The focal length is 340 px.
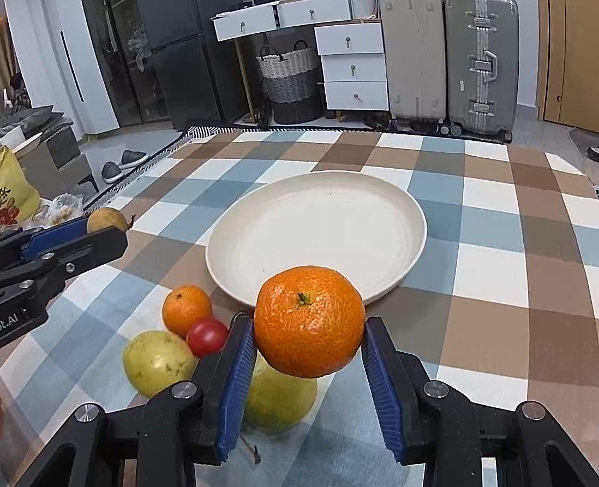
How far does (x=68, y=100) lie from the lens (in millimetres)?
3089

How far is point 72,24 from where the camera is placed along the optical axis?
2413 mm

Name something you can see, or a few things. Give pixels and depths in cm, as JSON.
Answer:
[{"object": "small red fruit", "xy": [209, 337], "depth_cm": 25.6}, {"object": "plate", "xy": [319, 221], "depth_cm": 39.6}, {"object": "yellow-green fruit", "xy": [155, 362], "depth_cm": 22.0}, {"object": "checked tablecloth", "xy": [537, 304], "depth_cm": 25.0}]

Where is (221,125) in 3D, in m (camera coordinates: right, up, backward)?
(-0.599, 0.905, -2.413)

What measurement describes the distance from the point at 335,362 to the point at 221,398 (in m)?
0.056

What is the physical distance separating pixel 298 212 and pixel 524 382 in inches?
12.42

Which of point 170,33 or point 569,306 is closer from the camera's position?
point 569,306

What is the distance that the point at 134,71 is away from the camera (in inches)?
103.25

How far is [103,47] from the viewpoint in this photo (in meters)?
2.526

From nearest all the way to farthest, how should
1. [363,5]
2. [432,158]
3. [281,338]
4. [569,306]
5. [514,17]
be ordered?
[281,338] → [569,306] → [432,158] → [514,17] → [363,5]

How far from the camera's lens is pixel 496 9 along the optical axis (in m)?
1.146

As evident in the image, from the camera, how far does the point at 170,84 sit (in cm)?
235.6

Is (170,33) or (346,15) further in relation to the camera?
(170,33)

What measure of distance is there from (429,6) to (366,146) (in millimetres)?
1434

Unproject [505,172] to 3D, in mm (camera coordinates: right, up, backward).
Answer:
(306, 107, -423)

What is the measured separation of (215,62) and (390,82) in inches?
49.07

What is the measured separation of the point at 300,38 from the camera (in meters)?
2.009

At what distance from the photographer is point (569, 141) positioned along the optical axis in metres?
1.562
